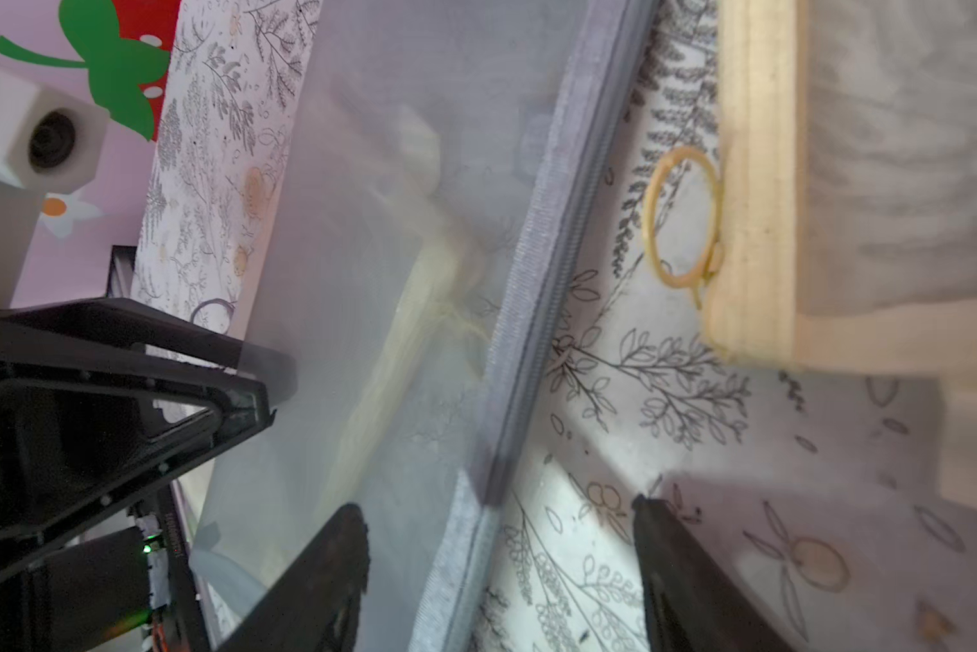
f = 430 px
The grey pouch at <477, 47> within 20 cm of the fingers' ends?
yes

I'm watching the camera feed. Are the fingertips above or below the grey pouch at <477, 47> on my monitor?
below

